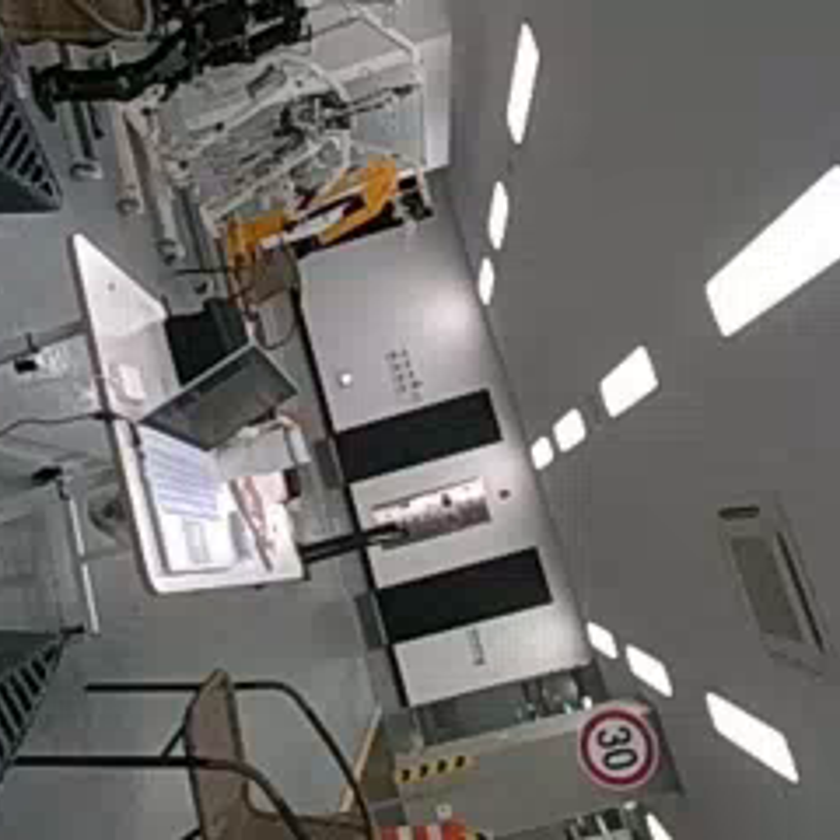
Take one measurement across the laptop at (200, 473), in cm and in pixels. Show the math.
True span ≈ 35.8 cm
Opposite edges: (175, 573), (232, 353)
Span in pixels = √((232 - 175)² + (573 - 353)²) = 227 px
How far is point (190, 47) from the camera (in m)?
3.166
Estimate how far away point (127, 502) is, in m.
1.119
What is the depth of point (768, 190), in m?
2.948
